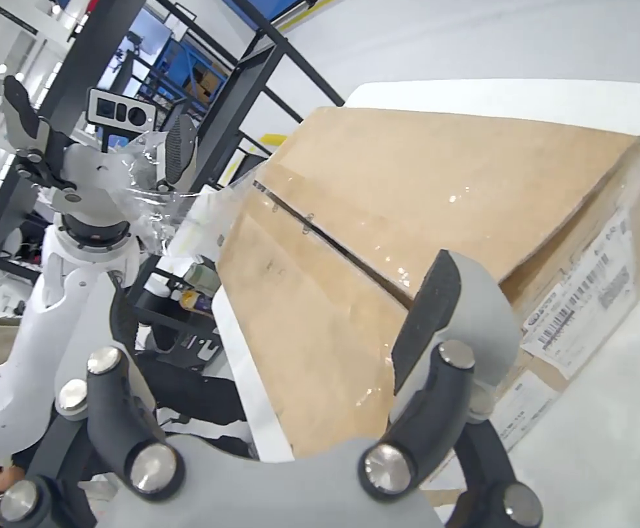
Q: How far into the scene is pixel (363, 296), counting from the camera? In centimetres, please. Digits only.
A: 20.5
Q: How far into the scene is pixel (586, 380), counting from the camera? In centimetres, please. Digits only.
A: 24.8
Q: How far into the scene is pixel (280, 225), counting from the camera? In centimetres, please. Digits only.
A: 31.0
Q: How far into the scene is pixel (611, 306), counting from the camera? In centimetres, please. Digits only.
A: 21.2
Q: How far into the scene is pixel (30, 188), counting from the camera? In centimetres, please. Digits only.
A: 64.6
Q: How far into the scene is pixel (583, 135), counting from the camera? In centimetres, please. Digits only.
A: 15.0
